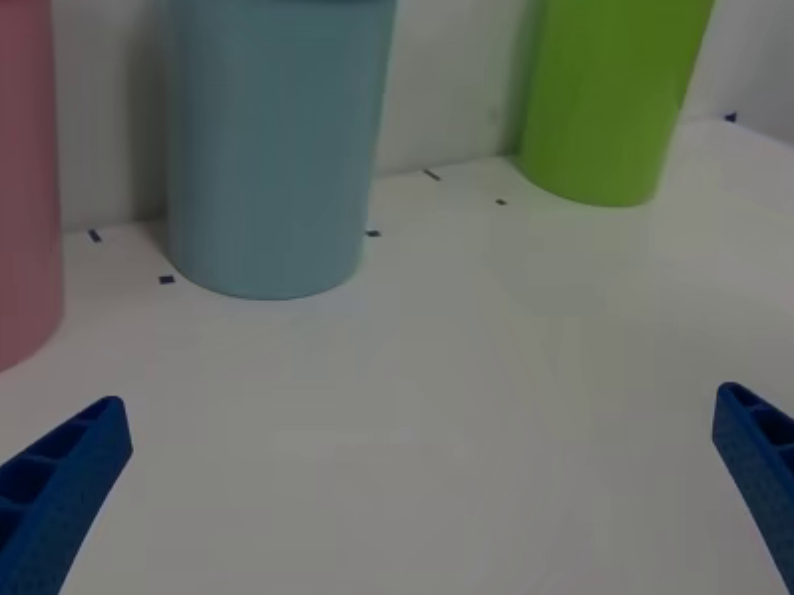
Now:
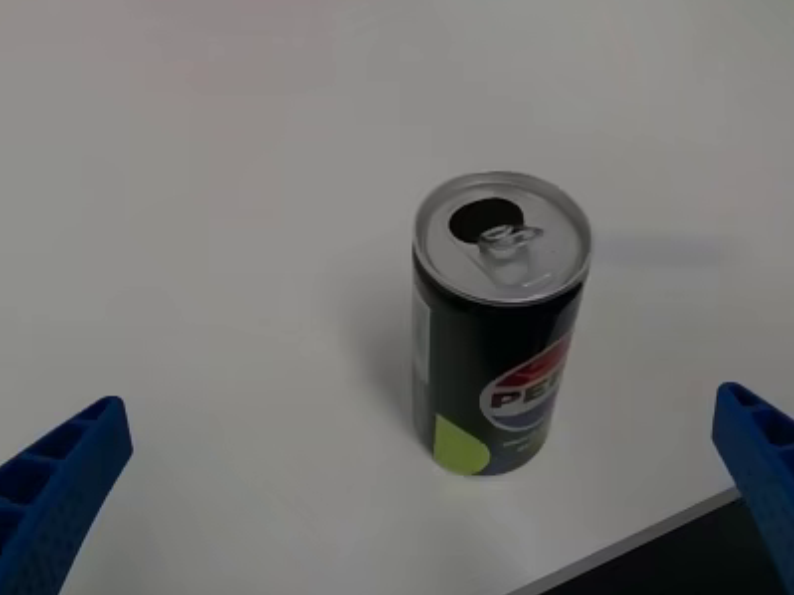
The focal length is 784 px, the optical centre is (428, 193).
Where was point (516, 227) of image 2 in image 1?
out of view
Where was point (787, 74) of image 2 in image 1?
[617, 518]
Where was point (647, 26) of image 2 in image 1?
[462, 459]
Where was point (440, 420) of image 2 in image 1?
out of view
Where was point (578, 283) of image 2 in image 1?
out of view
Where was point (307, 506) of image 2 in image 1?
out of view
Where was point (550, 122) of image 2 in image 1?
out of view
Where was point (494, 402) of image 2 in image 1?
out of view
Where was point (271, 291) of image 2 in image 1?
out of view
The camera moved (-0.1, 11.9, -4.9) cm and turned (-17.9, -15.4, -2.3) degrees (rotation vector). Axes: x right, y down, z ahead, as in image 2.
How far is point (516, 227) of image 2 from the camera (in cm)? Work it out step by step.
In image 1: out of view, so can't triangulate
Depth ≈ 23.1 cm
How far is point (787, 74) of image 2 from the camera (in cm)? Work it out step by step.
In image 1: (617, 518)
Lens distortion: small
Without the rotation = (617, 518) rotated by (17.9, 15.4, 2.3) degrees = (827, 285)
Parallax in y = 285 - 74 = 211 px
Pixels from centre = 285 - 193 = 92 px
Depth = (focal length · move down - pixels from centre · move ahead) / parallax = (784 · 11.9 - 92 · (-4.9)) / 211 = (9329.6 - (-450.8)) / 211 = 9780.4 / 211 = 46.4 cm
